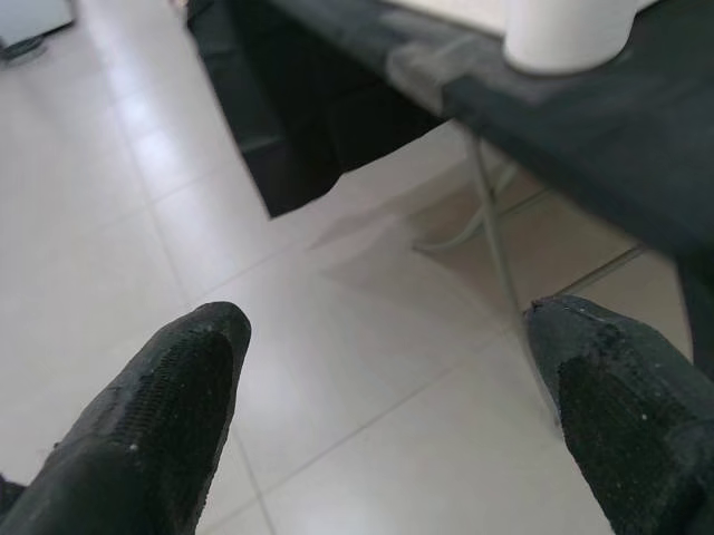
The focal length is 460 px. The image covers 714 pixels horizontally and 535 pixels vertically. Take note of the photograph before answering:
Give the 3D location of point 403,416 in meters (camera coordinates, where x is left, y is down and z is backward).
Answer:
(-0.083, 0.289, -0.876)

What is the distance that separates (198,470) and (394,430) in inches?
33.31

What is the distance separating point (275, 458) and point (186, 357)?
0.903 m

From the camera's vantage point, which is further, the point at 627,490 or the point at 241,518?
the point at 241,518

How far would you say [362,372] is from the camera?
94.8 cm

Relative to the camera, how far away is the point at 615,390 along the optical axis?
0.069 metres

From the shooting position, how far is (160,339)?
0.078 metres

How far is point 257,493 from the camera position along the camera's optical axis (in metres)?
0.861

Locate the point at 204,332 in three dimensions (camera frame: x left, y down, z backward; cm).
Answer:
(2.8, 1.2, -8.1)

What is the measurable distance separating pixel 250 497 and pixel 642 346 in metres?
0.933

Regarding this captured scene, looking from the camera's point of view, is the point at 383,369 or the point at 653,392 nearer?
the point at 653,392

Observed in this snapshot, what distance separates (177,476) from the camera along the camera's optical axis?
0.211 ft

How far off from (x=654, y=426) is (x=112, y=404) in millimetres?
77

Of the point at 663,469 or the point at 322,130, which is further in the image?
the point at 322,130

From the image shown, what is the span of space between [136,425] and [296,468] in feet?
2.919

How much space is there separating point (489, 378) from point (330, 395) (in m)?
0.321

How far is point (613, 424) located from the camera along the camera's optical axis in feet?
0.233

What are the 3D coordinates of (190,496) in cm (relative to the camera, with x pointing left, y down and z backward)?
(2.6, 3.5, -6.8)

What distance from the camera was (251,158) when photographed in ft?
2.751

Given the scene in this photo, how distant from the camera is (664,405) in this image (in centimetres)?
6.2

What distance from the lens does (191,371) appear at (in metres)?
0.073
